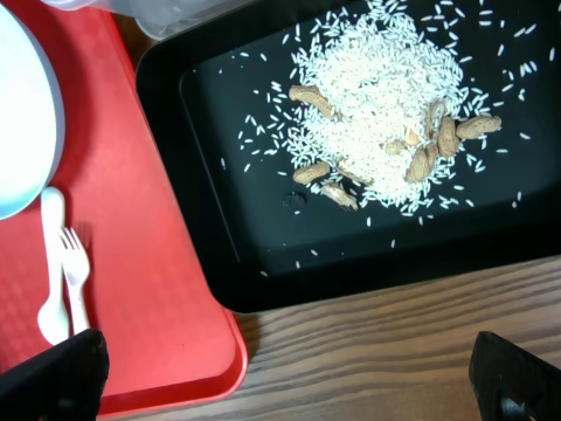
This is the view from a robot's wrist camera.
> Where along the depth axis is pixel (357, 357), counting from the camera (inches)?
11.7 in or so.
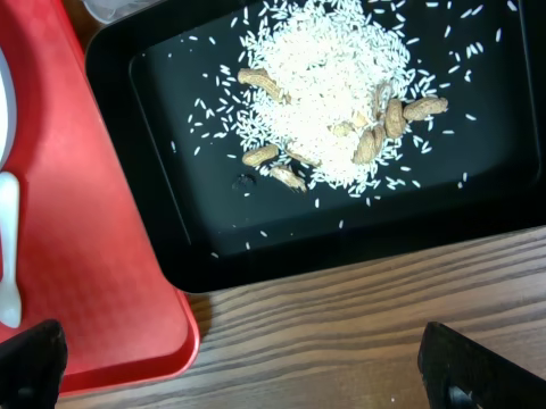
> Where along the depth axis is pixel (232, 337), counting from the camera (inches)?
12.2 in or so.
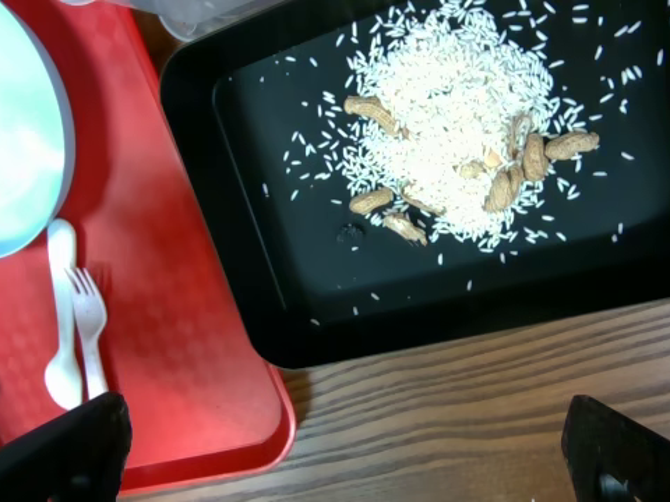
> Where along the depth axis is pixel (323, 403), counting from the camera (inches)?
12.2 in or so.
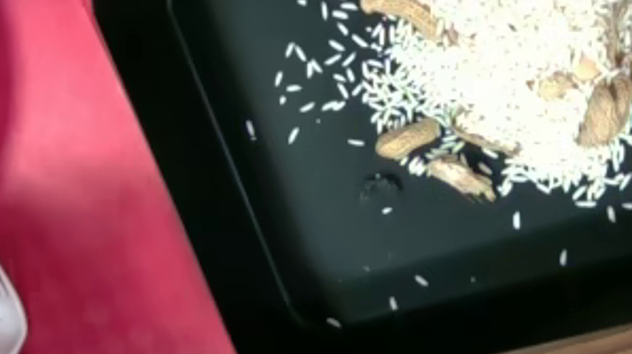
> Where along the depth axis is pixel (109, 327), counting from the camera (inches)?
13.1 in or so.
